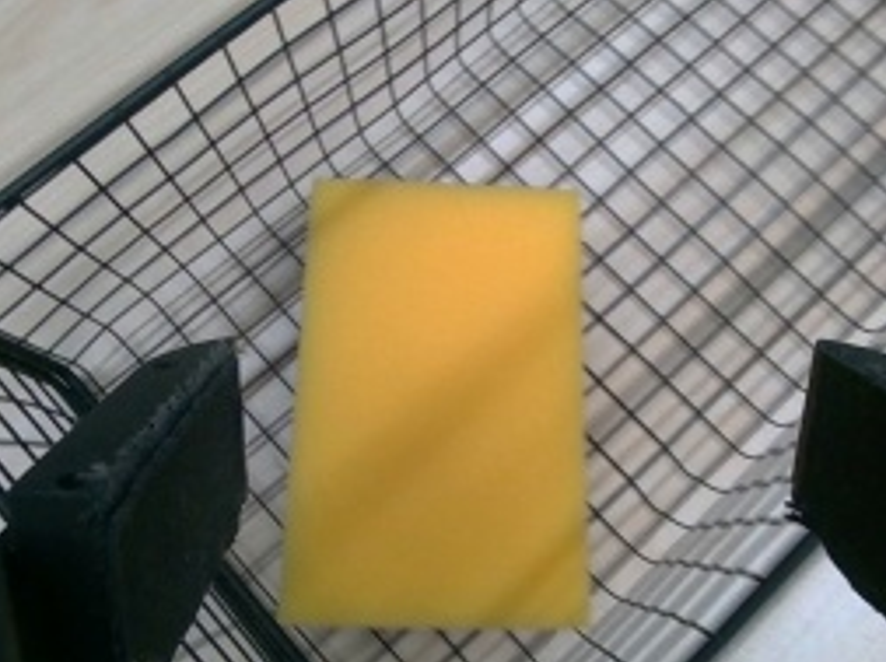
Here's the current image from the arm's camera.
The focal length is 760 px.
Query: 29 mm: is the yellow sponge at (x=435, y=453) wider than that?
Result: Yes
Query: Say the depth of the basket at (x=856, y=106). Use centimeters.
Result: Roughly 23.5 cm
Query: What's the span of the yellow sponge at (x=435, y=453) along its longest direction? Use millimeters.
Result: Roughly 101 mm
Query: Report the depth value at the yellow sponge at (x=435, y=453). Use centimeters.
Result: Roughly 17.2 cm
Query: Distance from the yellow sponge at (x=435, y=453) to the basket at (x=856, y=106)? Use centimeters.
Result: Roughly 17.4 cm
